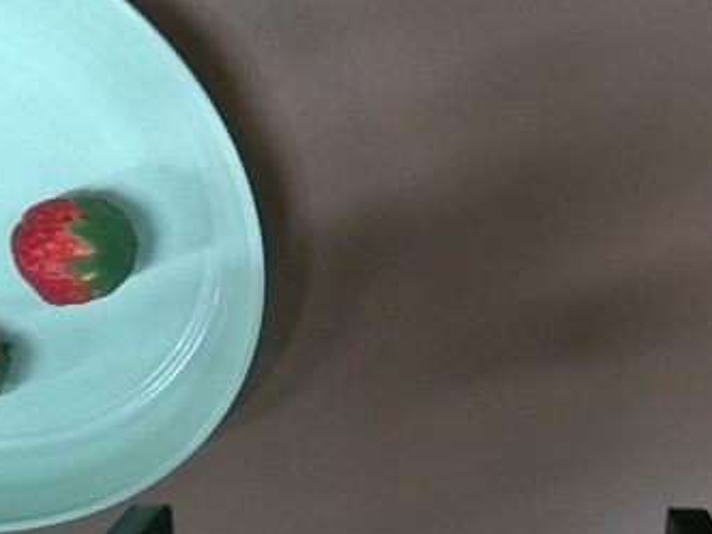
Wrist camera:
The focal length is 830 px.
The point at (380,419) appears at a camera distance of 11.5 inches.
Checking the point at (573,515) against the point at (397,95), the one with less depth is the point at (397,95).
Straight-line distance, the point at (359,86) to the point at (397,95): 0.5 inches.
From the viewpoint of this photo, the point at (359,86) is 9.5 inches away.
The point at (78,181) is at a depth of 10.1 inches.
From the viewpoint of this photo, the point at (457,67) is 9.3 inches away.
Looking through the camera, the point at (221,335) is about 10.3 inches away.
